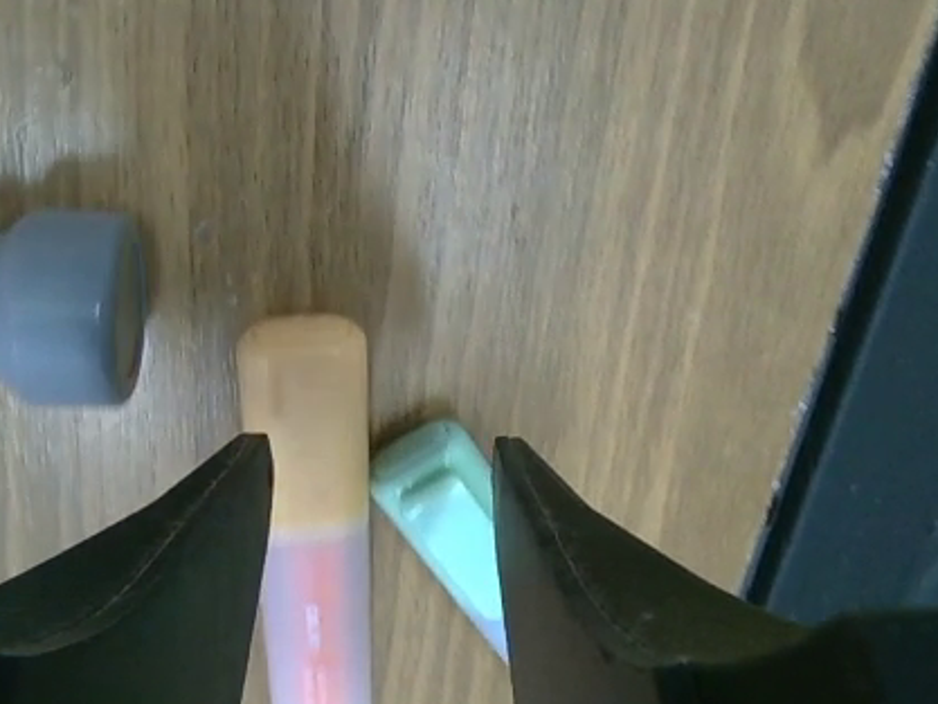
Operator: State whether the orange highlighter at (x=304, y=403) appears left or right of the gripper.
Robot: left
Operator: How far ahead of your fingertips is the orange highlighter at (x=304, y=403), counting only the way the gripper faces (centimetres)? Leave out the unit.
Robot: 1.6
